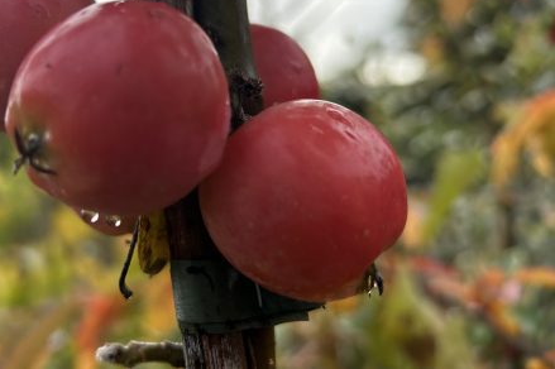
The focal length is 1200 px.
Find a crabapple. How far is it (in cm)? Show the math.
Pixel: (120, 108)
Opposite edges: (22, 158), (219, 60)
Size in pixels = sqrt((219 - 22)^2 + (158 - 60)^2) = 220 px
True size: about 3.9 cm
Distance from the camera = focal length * true size / size in pixels = 1200 * 3.9 / 220 = 21.3 cm
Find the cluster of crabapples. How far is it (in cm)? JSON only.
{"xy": [164, 121], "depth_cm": 21.2}
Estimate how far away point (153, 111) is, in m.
0.21
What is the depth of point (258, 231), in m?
0.22
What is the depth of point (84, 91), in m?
0.21
